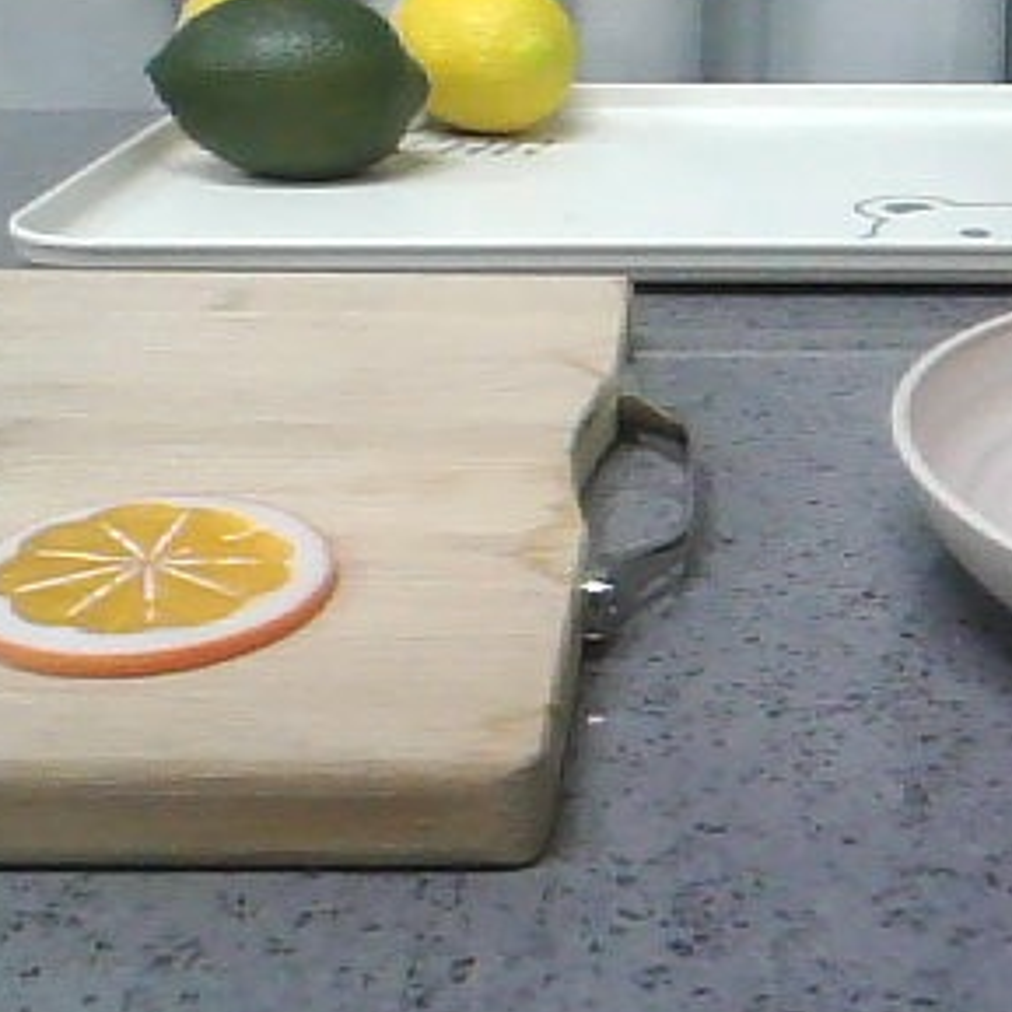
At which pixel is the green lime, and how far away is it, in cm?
(281, 85), 57.2 cm
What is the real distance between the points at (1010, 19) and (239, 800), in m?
0.66
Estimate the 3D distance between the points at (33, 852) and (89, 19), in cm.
59.7
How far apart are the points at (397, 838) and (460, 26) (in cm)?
48.5
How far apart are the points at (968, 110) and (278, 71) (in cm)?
29.0
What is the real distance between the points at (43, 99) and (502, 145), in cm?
23.0
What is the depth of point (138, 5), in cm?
73.6
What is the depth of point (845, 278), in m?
0.48
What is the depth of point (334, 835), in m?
0.23
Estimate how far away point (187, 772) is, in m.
0.23
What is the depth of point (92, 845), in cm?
22.9
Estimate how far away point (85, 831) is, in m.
0.23
